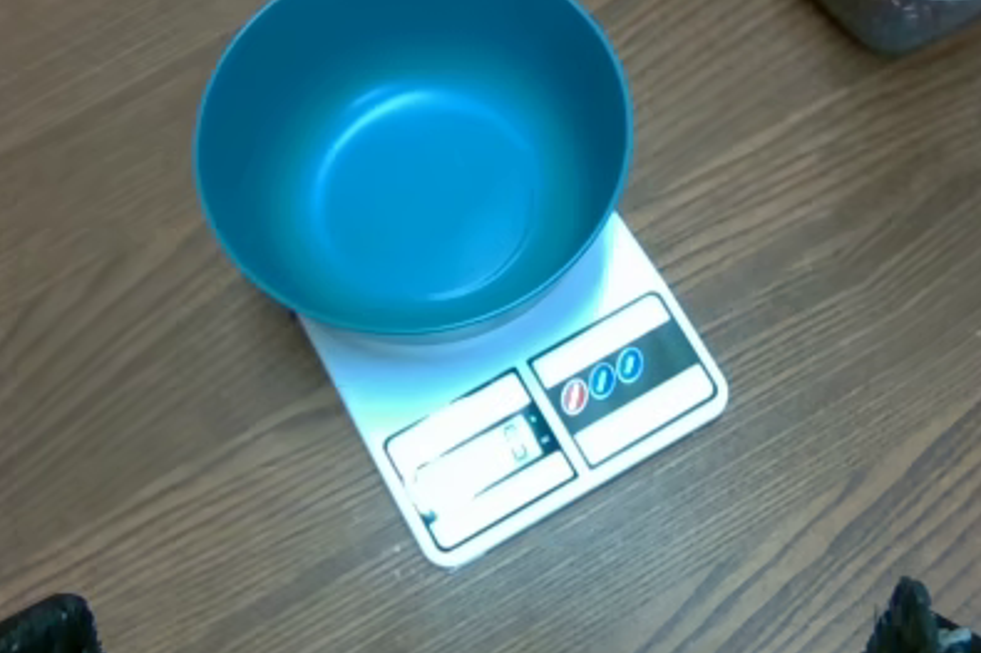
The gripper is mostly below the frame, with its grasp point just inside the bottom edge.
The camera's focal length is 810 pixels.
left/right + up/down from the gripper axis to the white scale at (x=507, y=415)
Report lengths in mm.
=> 4mm to the right / 106mm down
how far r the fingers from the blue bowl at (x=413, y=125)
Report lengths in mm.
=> 316mm
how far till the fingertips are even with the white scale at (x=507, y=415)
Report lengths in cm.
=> 23.6cm
